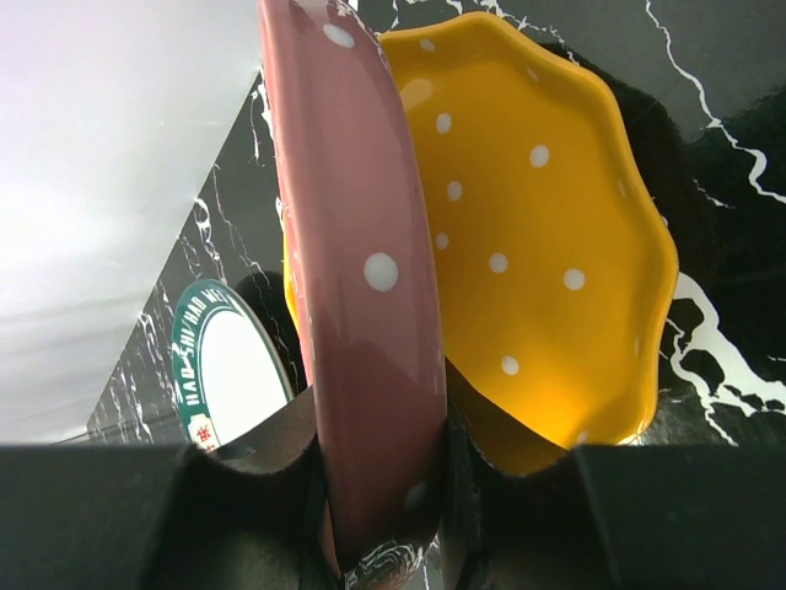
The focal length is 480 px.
Q: Tapping the yellow plate at [555, 251] on its right edge sends it which way, away from the centre or toward the centre of the image?
A: Toward the centre.
Q: Laying a cloth over one half of the frame, left or right, which half leaves the part of the yellow plate at [555, 251] uncovered?
A: Left.
